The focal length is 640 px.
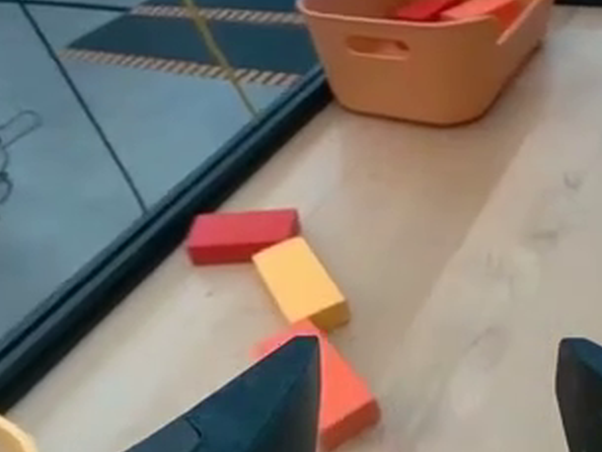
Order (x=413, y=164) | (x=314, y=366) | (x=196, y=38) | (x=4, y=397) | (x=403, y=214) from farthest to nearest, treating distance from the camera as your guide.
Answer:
1. (x=196, y=38)
2. (x=413, y=164)
3. (x=403, y=214)
4. (x=4, y=397)
5. (x=314, y=366)

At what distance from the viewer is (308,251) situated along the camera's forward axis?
0.341m

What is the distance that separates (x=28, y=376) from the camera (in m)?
0.325

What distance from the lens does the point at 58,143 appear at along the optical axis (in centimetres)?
244.7

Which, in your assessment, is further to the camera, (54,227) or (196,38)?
(196,38)

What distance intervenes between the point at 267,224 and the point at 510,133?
17.6 cm

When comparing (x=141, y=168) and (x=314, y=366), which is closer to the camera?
(x=314, y=366)

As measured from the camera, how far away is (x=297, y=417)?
0.283 feet

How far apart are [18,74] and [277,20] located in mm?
1185

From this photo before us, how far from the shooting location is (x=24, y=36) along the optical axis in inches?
135.77

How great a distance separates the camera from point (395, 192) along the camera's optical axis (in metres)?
0.393

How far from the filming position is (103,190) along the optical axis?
2125mm

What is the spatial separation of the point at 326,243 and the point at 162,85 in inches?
95.83

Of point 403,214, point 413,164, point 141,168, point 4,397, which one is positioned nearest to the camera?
point 4,397

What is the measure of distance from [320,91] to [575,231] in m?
0.232

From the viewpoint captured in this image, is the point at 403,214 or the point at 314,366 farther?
the point at 403,214

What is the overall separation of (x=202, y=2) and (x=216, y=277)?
10.552 feet

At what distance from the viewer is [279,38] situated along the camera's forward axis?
9.254 feet

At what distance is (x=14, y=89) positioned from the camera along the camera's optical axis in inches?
115.80

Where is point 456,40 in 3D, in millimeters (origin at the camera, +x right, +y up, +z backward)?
(96, 113, -389)

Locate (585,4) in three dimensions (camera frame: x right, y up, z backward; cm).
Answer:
(25.2, 19.7, -55.1)

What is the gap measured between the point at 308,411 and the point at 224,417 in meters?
0.022

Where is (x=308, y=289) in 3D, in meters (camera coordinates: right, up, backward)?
(0.005, -0.031, -0.319)
